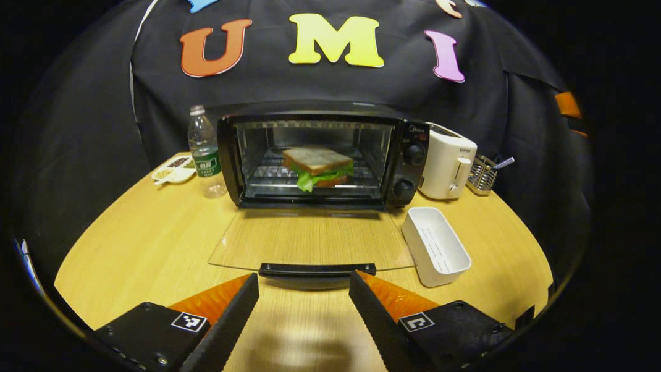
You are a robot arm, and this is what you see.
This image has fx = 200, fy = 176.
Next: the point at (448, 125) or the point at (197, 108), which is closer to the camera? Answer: point at (197, 108)
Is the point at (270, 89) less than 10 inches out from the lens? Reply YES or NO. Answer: NO
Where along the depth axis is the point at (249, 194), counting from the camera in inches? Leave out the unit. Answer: 12.9
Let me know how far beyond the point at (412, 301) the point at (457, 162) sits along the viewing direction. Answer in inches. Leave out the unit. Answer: 10.0
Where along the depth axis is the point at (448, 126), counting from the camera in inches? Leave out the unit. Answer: 27.8
